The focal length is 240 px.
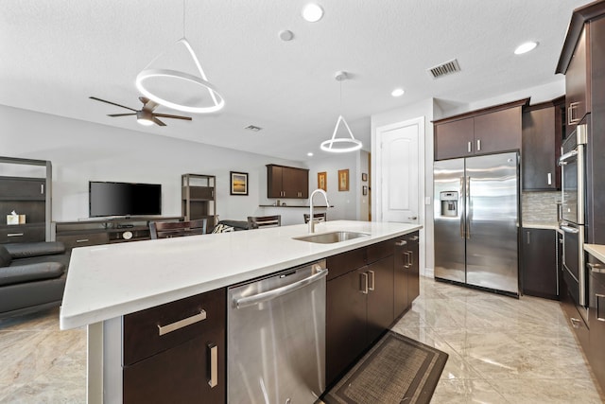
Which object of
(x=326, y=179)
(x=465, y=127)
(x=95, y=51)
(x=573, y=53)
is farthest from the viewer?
(x=326, y=179)

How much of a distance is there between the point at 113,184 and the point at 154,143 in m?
1.21

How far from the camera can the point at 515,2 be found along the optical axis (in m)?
1.82

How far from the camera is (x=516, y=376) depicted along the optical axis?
1.58 metres

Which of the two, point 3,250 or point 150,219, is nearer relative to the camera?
point 3,250

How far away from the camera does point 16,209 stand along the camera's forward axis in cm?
358

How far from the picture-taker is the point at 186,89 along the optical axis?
3146 mm

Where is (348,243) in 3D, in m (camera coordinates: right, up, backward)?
(0.29, -0.27, -1.54)

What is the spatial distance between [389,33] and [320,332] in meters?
2.45

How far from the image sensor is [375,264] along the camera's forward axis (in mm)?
1787

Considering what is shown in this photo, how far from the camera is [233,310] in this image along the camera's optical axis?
923mm

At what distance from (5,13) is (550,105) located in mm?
5280

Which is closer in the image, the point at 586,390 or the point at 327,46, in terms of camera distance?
the point at 586,390

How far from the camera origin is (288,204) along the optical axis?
8.09 metres

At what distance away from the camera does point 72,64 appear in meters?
2.56

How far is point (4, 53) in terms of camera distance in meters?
2.36

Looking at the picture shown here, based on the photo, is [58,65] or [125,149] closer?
[58,65]

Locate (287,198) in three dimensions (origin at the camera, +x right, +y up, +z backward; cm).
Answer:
(-48, 12, -786)

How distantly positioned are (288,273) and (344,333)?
0.67m

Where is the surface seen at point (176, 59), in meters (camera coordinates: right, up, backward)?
(-1.28, 1.45, -2.45)

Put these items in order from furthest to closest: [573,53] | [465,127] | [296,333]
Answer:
[465,127]
[573,53]
[296,333]

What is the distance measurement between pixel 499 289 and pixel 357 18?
331 centimetres

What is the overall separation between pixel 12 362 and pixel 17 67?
2.93 metres
